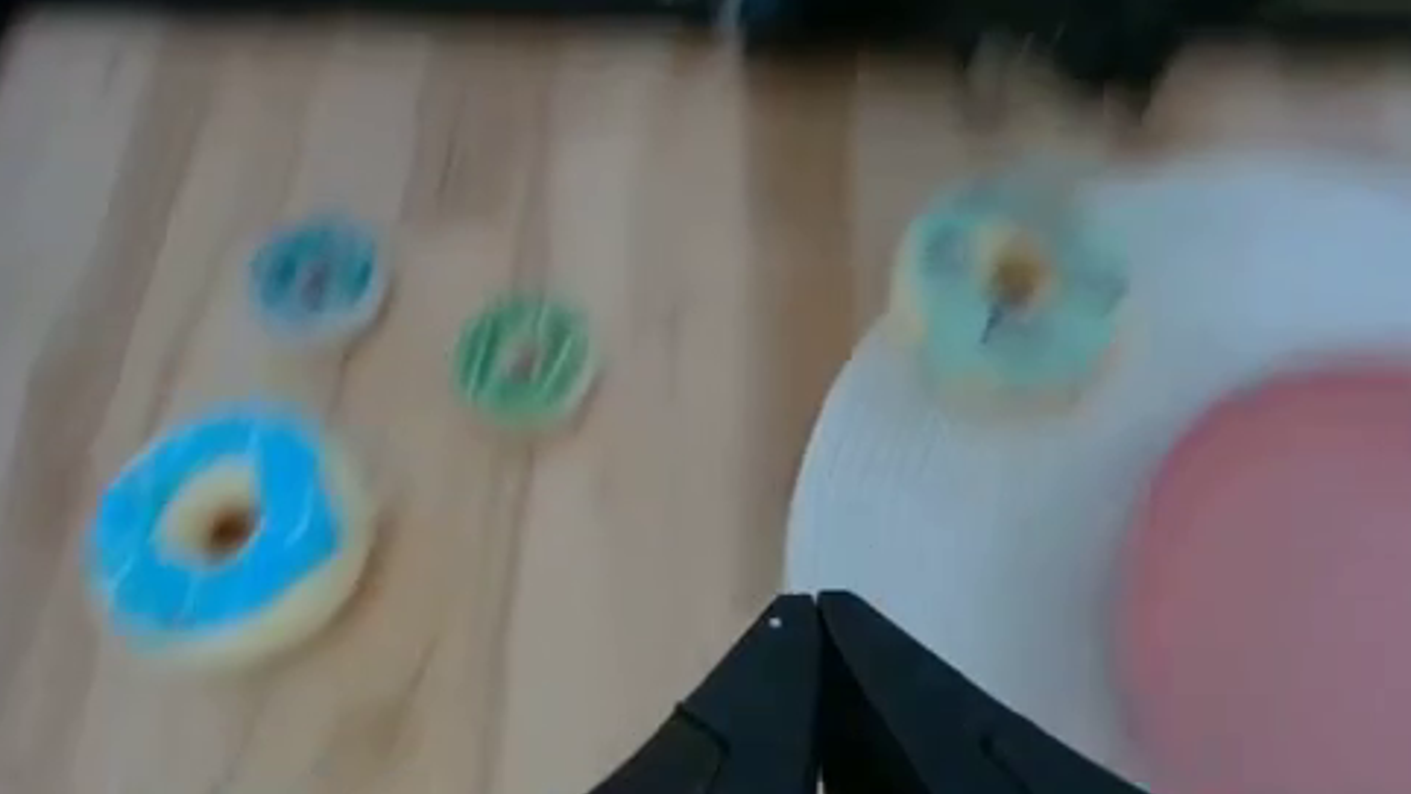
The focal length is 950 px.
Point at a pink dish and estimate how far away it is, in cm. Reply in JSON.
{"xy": [1389, 657], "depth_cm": 28.5}
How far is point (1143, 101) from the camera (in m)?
0.392
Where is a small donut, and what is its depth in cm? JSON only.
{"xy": [232, 528], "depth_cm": 29.2}
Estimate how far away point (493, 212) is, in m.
0.364
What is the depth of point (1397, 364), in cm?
31.1
